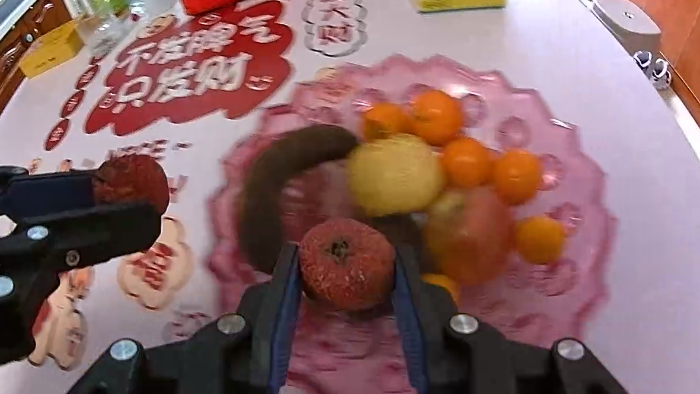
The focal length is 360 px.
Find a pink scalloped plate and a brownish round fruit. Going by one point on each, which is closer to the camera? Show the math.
Pink scalloped plate: pixel (345, 358), depth ≈ 19.1 cm
Brownish round fruit: pixel (345, 259), depth ≈ 10.2 cm
Compare the depths: 10.2 < 19.1
Closer to the camera: brownish round fruit
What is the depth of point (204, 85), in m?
0.431
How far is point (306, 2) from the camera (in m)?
0.522
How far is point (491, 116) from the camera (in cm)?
28.4
